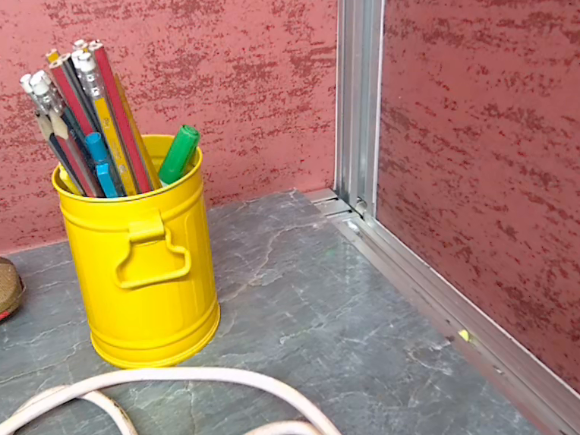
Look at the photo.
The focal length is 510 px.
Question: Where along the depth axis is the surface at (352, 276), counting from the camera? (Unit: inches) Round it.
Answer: 16

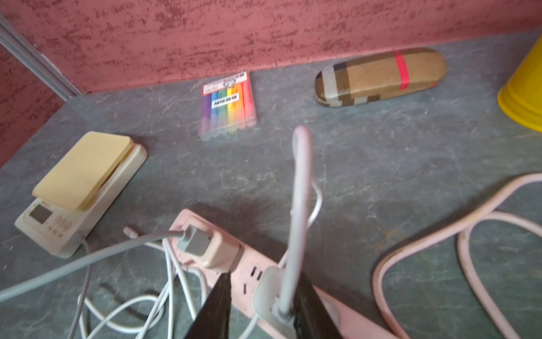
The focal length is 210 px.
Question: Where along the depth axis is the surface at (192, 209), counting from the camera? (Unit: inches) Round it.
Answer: 10

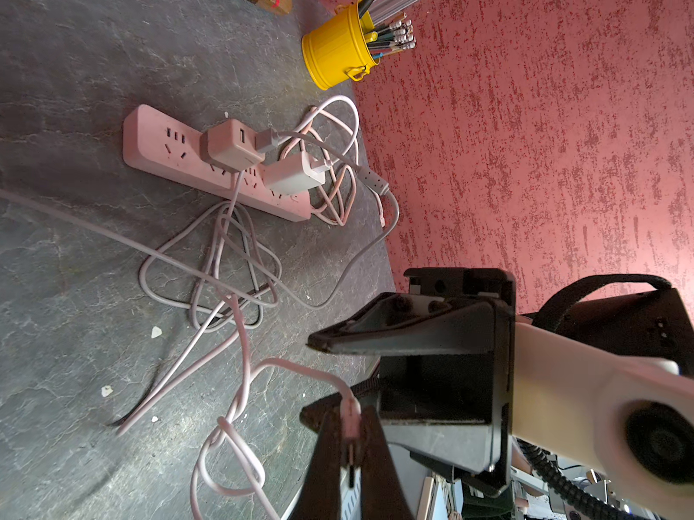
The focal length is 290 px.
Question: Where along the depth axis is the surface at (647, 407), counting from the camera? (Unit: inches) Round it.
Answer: 4

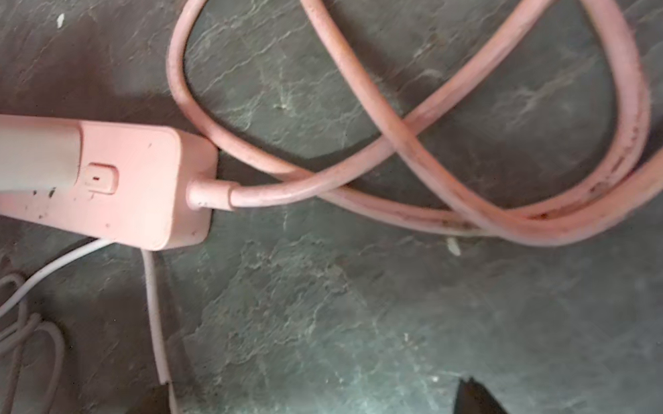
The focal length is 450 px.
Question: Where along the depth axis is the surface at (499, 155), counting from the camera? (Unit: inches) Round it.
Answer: 6

